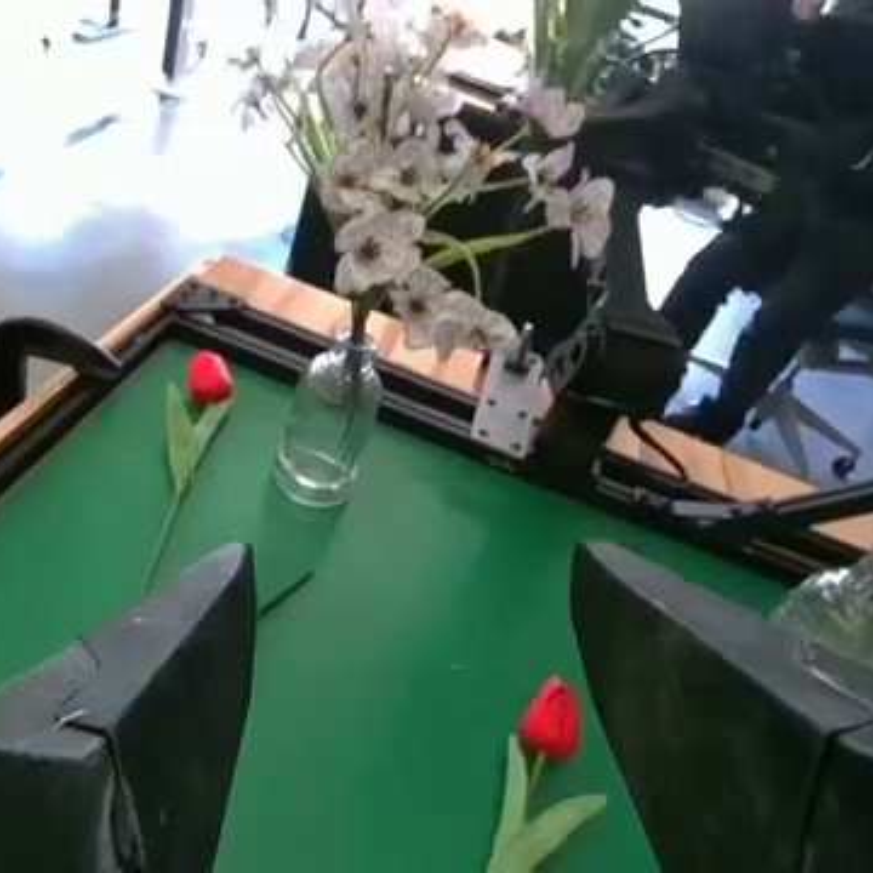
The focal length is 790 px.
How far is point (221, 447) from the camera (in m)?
0.600
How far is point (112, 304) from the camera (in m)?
2.283
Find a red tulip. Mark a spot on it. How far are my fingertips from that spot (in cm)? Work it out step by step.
Where the fingertips would meet: at (415, 581), depth ≈ 11.0 cm
Red tulip: at (554, 723), depth ≈ 45.2 cm
Forward = object depth - fingertip depth = 45.2 - 11.0 = 34.2 cm
Right of the fingertips ≈ 11.2 cm
Down from the fingertips ≈ 14.2 cm
Distance = √(forward² + right² + down²) = √(34.2² + 11.2² + 14.2²) = 38.7 cm
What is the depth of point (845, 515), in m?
0.618
